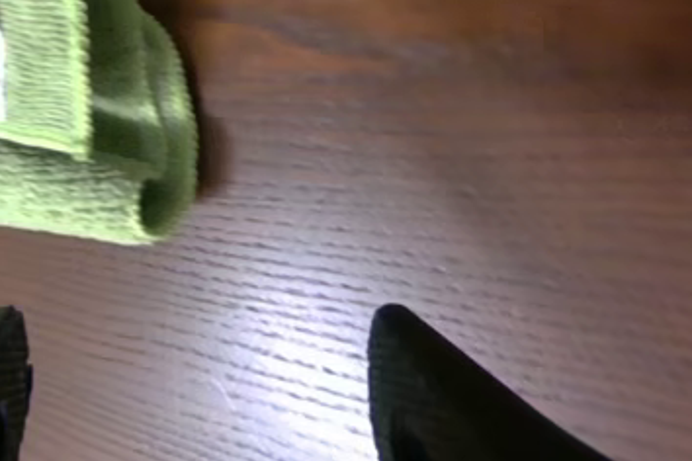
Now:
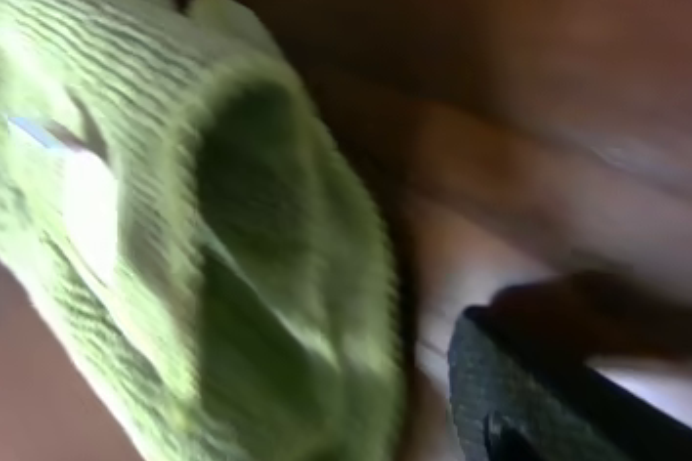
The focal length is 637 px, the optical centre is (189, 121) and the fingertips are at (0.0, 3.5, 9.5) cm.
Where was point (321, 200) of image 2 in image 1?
[140, 20]
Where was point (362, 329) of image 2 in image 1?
[172, 96]
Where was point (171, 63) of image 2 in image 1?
out of view
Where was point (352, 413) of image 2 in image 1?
[170, 152]
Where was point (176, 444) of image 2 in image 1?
[75, 189]
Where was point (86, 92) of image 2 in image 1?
out of view
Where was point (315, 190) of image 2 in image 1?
[137, 13]
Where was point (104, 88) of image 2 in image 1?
out of view
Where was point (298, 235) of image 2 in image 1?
[129, 42]
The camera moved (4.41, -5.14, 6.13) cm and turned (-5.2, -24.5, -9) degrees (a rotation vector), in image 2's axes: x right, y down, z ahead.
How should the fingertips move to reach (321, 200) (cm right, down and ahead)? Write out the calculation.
Same point in image 1: (140, 20)
Lens distortion: small
Without the rotation = (140, 20) rotated by (5.2, 24.5, 9) degrees = (447, -34)
Shift in y = -34 - 200 = -234 px
Pixels from centre = -34 - 121 = -155 px
Depth = (focal length * move down - pixels from centre * move ahead) / shift = (637 * (-5.14) - (-155) * 6.13) / (-234) = (-3274.18 - (-950.15)) / (-234) = -2324.03 / (-234) = 9.9 cm
Right of the camera = (x - centre x) * depth / focal length = (321 - 189) * 9.9 / 637 = 2.1 cm
Down from the camera = (y - centre y) * depth / focal length = (200 - 121) * 9.9 / 637 = 1.2 cm
From the fingertips = (right, down, depth) - fingertips = (2.1, 1.2, 9.9) - (0.0, 3.5, 9.5) = (2.1, -2.3, 0.4) cm
Between the fingers? no
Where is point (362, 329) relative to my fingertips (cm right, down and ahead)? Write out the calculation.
Same point in image 1: (172, 96)
Lens distortion: small
Without the rotation = (172, 96) rotated by (5.2, 24.5, 9) degrees = (469, 53)
Shift in y = 53 - 329 = -276 px
Pixels from centre = 53 - 121 = -68 px
Depth = (focal length * move down - pixels from centre * move ahead) / shift = (637 * (-5.14) - (-68) * 6.13) / (-276) = (-3274.18 - (-416.84)) / (-276) = -2857.34 / (-276) = 10.4 cm
Right of the camera = (x - centre x) * depth / focal length = (362 - 189) * 10.4 / 637 = 2.8 cm
Down from the camera = (y - centre y) * depth / focal length = (329 - 121) * 10.4 / 637 = 3.4 cm
From the fingertips = (right, down, depth) - fingertips = (2.8, 3.4, 10.4) - (0.0, 3.5, 9.5) = (2.8, -0.1, 0.9) cm
Between the fingers? maybe
